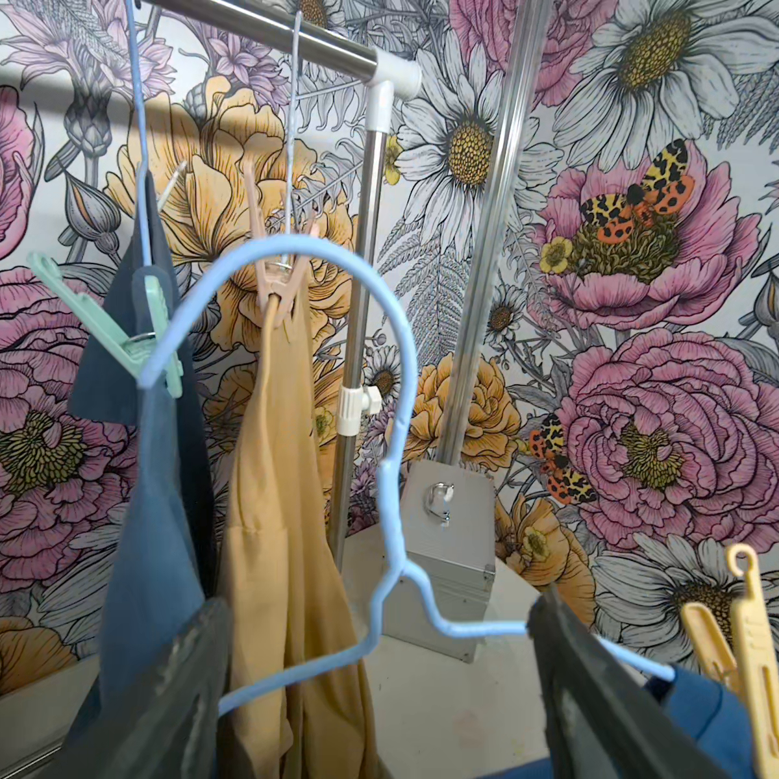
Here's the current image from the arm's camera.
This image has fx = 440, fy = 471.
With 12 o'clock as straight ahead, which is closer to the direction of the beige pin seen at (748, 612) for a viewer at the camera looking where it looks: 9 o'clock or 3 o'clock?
3 o'clock

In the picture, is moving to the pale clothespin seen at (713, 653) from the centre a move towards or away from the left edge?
away from

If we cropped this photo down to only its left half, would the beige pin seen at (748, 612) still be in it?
no

